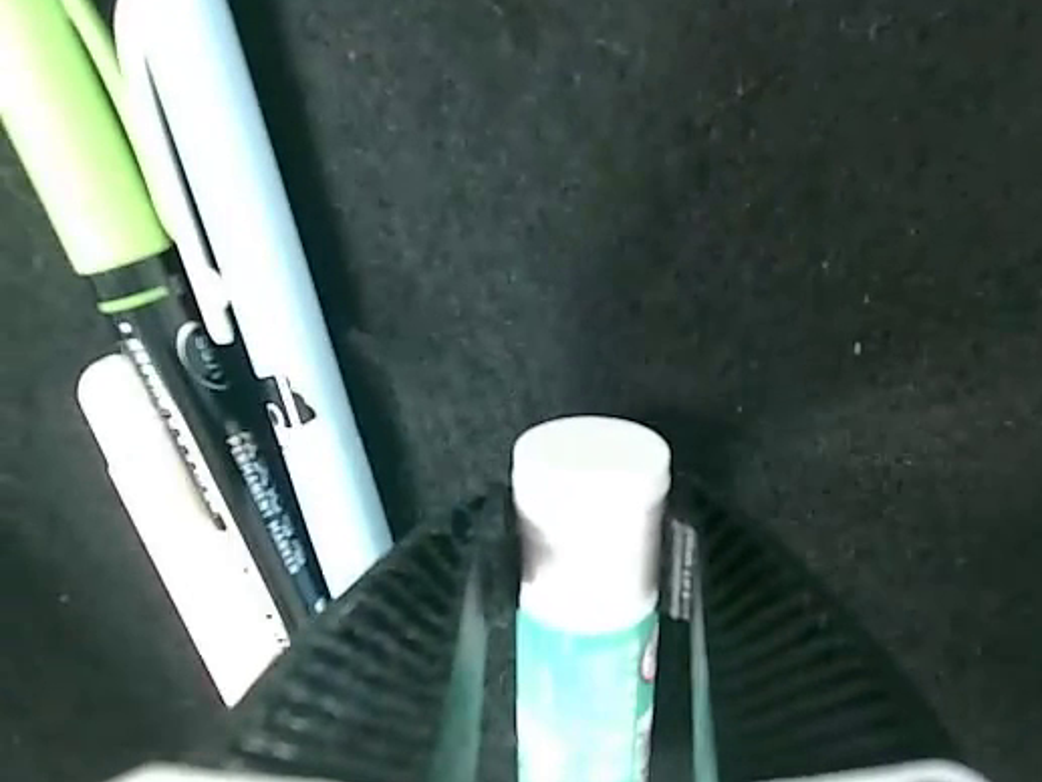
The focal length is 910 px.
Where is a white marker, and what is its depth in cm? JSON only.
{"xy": [172, 516], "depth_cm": 14.3}
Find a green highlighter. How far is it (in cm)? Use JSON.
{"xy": [71, 134], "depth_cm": 12.0}
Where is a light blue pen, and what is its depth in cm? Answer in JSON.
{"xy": [242, 256], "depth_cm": 12.5}
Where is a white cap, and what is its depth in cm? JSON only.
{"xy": [587, 488], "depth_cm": 11.9}
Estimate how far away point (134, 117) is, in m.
0.12
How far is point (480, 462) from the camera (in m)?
0.14
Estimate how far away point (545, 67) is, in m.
0.12
